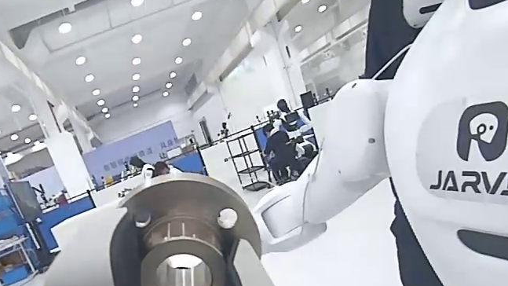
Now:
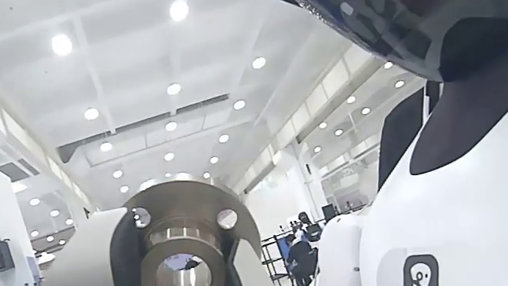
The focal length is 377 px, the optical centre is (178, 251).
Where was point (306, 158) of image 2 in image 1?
[286, 38]
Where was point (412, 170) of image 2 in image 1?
[473, 4]
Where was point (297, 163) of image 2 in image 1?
[276, 45]
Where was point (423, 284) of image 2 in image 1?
[486, 138]
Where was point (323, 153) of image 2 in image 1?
[304, 33]
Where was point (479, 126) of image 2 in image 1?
out of view
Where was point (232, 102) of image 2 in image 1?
out of view
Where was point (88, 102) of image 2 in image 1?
out of view
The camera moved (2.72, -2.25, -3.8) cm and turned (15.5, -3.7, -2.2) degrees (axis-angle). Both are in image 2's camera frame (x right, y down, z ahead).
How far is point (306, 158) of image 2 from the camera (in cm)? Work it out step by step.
Same point in image 1: (286, 38)
Lens distortion: small
With the camera's turn undone = (286, 38) rotated by (-15.5, 3.7, 2.2) degrees = (306, 159)
Disparity in y = 159 − 158 = 1 px, too small to triangulate
Depth by eye ≈ 832.0 cm
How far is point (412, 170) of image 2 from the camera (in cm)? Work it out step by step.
Same point in image 1: (473, 4)
Lens distortion: too large to triangulate
Depth by eye ≈ 28.1 cm
